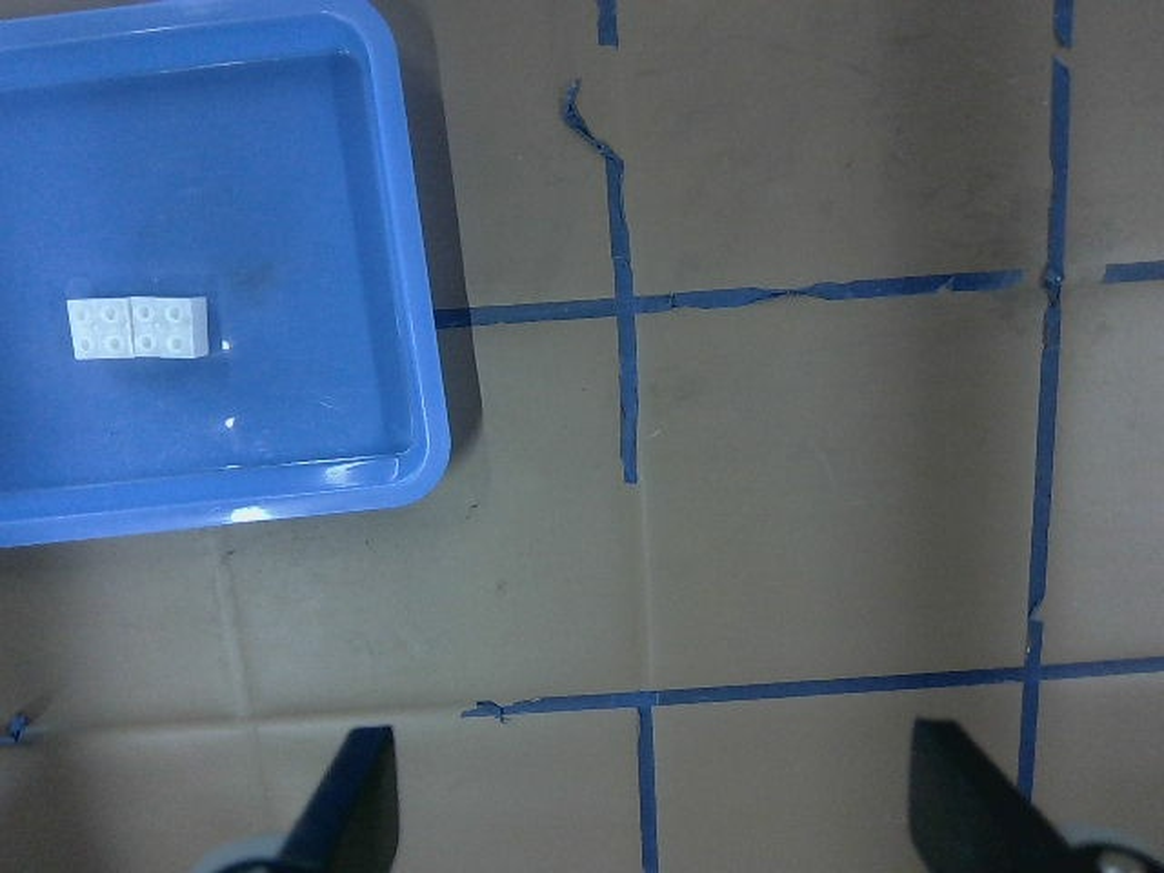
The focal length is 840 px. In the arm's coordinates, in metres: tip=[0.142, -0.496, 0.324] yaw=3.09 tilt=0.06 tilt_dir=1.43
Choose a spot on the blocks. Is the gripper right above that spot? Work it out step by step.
Blocks: pixel (137, 330)
Spot straight below the gripper: (611, 450)
Gap right in the picture ≈ -0.252 m
Gap up in the picture ≈ 0.073 m
Picture right, in the arm's axes = (cos(yaw), sin(yaw)) = (cos(3.09), sin(3.09)) = (-0.999, 0.052)
Picture up, in the arm's axes = (-sin(yaw), cos(yaw)) = (-0.052, -0.999)
Move = gap right × picture right + gap up × picture up = -0.252 × (-0.999, 0.052) + 0.073 × (-0.052, -0.999) = (0.248, -0.086) m
Goal = tip + move = (0.142, -0.496) + (0.248, -0.086) = (0.390, -0.582) m
Length of the move = √(0.248² + (-0.086)²) = 0.262 m
Lined up (within 0.02 m)? 0.262 ≥ 0.02, so no
